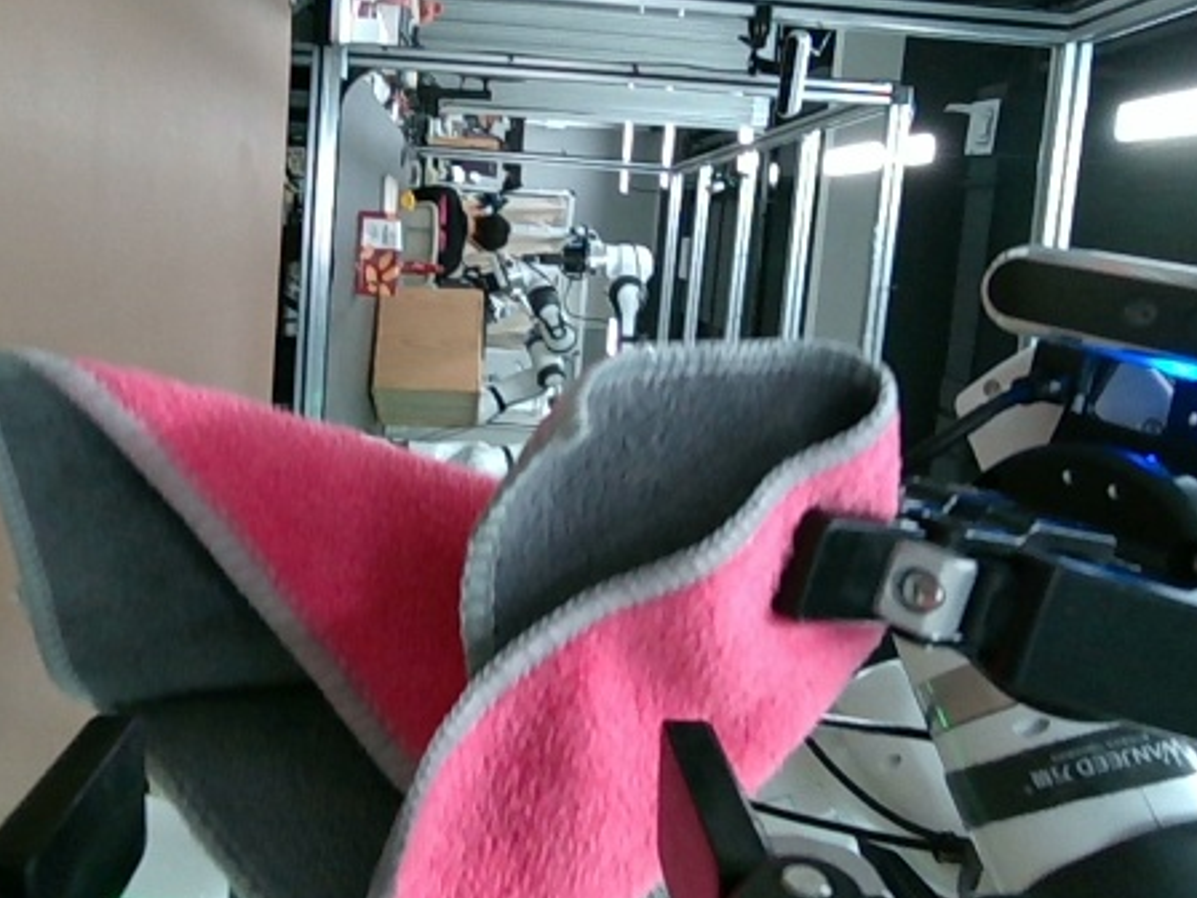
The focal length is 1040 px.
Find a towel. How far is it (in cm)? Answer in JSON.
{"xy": [623, 725], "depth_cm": 18.2}
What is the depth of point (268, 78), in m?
1.426
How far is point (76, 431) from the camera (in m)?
0.196
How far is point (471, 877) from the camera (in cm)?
17.7
